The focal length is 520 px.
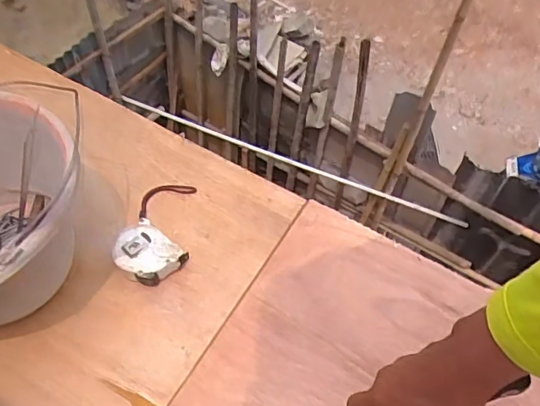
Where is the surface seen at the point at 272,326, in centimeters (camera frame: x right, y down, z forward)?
(0.3, 14.2, 59.8)

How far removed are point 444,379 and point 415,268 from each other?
249 mm

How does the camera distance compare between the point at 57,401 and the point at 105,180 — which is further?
the point at 105,180

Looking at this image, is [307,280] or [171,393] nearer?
[171,393]

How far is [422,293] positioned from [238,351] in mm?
226

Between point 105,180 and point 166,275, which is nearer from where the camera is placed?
point 166,275

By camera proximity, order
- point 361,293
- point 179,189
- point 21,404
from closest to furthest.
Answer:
1. point 21,404
2. point 361,293
3. point 179,189

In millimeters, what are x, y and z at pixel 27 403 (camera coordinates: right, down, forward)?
(-253, 209, 541)

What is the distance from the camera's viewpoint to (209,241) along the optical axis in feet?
2.126

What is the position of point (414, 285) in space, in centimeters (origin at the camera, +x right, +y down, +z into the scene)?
(17.3, 9.9, 62.2)

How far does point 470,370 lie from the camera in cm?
38.3

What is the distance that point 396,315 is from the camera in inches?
23.78

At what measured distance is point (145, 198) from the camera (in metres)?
0.677

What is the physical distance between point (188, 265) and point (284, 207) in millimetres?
144

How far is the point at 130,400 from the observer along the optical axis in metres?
0.541

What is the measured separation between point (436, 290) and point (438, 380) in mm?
233

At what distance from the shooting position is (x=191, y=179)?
697mm

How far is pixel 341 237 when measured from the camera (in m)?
0.657

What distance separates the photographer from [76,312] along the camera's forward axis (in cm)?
60.5

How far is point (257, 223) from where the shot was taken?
66.6cm

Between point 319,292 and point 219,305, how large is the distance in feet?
0.398

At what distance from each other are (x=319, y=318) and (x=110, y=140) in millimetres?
378

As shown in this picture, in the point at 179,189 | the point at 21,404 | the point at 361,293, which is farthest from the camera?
the point at 179,189
